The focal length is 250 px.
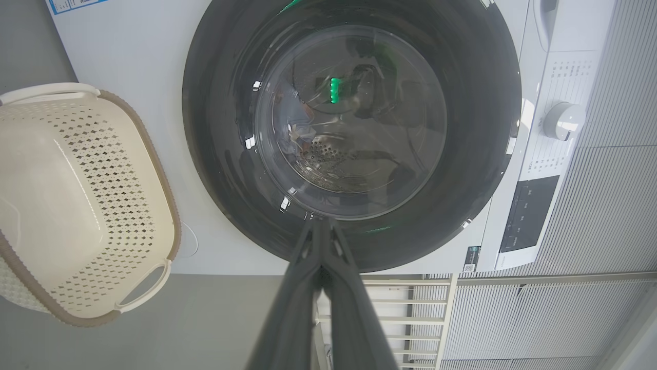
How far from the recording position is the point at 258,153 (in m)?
0.424

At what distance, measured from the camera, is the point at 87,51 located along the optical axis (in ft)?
1.240

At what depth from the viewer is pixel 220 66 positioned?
1.127ft

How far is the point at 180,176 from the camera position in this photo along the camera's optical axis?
468 millimetres

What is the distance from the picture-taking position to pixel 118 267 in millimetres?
420

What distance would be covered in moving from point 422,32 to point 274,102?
0.775 ft

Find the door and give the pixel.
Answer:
(471, 102)

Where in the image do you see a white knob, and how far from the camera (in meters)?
(562, 121), 0.374 meters

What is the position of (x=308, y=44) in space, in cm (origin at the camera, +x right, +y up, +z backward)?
(-3.2, 22.5, -35.9)

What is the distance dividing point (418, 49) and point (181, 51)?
1.150 ft

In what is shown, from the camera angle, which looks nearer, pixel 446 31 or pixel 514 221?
pixel 446 31

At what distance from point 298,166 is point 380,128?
0.518 feet

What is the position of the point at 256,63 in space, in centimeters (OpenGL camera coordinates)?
(-10.7, 19.5, -35.5)

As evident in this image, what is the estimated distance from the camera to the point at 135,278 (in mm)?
397

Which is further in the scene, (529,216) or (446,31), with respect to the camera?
(529,216)

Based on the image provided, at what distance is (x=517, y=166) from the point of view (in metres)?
0.421

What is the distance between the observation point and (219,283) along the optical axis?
848mm

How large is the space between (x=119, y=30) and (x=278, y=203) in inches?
14.38
